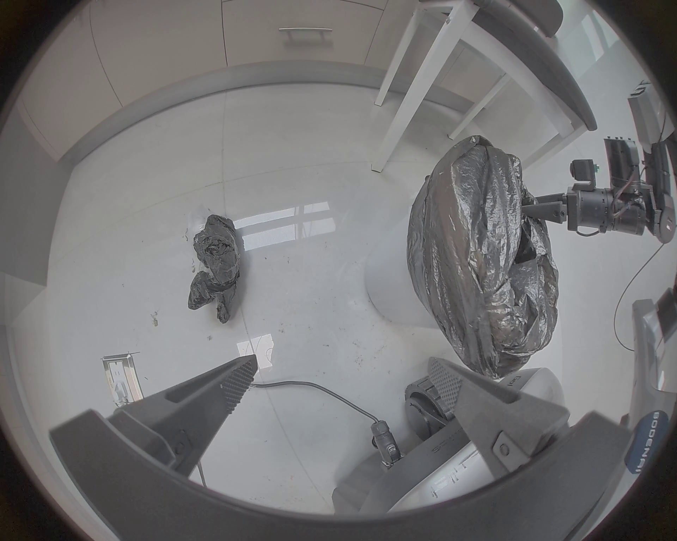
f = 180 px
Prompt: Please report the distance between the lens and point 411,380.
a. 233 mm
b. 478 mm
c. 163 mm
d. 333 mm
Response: d

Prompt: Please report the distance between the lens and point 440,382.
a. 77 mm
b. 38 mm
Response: a

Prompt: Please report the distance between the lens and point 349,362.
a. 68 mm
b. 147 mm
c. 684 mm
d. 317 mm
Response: d

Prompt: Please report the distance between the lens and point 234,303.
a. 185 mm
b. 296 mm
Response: b

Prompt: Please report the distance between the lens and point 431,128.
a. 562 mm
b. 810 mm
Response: a

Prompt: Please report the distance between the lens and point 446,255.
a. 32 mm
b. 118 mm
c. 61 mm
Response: b

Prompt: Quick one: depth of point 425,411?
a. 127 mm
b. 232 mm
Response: b

